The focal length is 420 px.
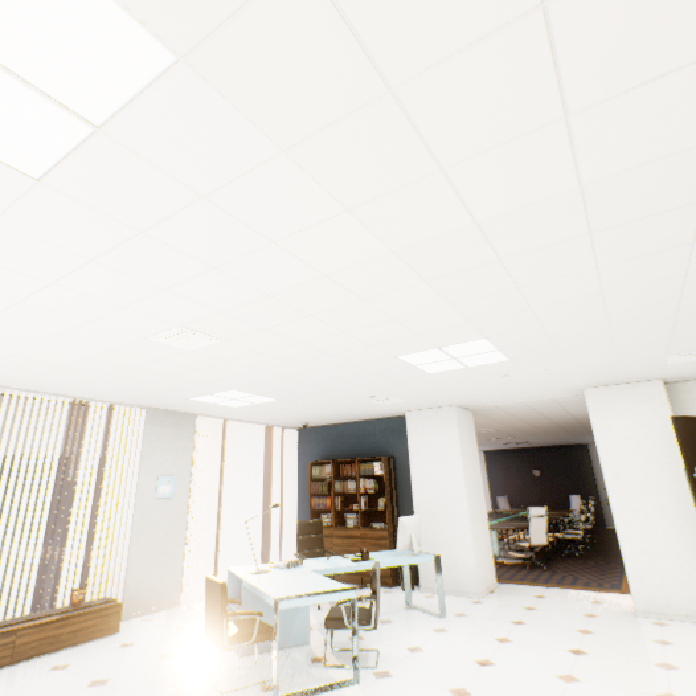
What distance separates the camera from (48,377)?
4.95 meters

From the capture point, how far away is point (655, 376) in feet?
19.9

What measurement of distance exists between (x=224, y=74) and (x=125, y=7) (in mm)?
319

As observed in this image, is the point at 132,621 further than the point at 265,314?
Yes

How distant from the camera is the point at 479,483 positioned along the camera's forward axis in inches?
315

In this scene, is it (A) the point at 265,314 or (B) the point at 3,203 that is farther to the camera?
(A) the point at 265,314

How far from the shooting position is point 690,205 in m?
2.23

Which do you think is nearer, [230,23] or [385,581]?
[230,23]

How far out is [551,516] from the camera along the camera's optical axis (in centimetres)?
1205

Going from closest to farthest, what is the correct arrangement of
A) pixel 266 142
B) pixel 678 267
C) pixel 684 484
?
pixel 266 142 < pixel 678 267 < pixel 684 484

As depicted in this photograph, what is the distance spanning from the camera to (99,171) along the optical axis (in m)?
1.77

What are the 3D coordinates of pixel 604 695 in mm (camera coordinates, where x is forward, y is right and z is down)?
(3743, 2120, 2878)

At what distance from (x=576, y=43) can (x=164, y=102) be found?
140 cm

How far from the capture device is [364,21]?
1.24 m

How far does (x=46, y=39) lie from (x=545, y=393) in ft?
23.9

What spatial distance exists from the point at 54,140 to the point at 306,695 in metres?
4.46

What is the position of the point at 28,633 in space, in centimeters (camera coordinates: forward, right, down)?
(468, -353, 313)

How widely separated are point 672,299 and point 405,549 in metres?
4.56

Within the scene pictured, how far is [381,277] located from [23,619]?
5650 millimetres

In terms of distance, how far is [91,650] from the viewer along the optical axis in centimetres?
494

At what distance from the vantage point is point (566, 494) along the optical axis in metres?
17.1

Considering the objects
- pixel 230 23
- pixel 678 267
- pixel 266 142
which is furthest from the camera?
pixel 678 267

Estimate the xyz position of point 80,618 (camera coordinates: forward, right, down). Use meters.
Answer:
(5.13, -3.24, 3.24)
